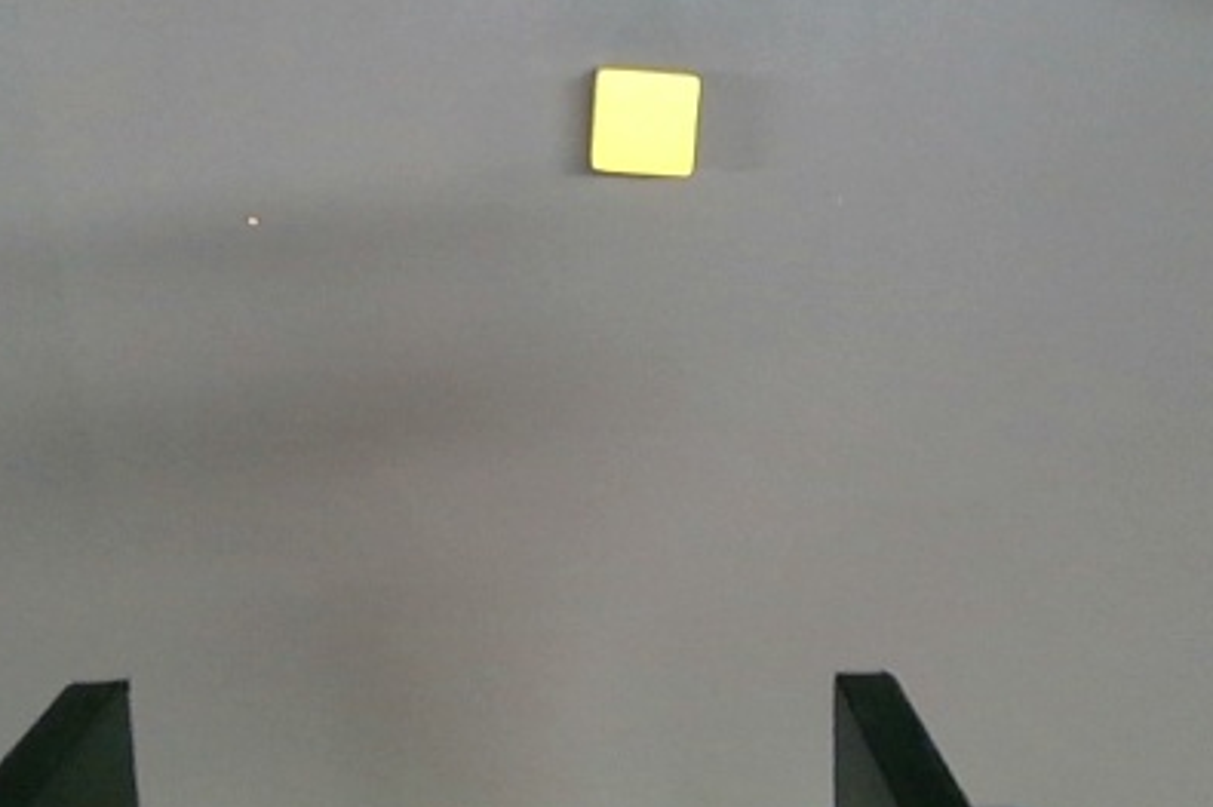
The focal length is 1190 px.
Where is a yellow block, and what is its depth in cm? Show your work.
Pixel: (649, 108)
Opposite edges: (592, 119), (696, 126)
Span in the image = √((696 − 592)² + (126 − 119)²) = 104 px
Real span ≈ 5.0 cm
Distance = focal length × real span / span in the image = 1190 × 5.0 / 104 = 57.2 cm
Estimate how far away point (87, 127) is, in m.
0.624
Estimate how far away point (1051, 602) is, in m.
0.672
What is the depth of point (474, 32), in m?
0.614
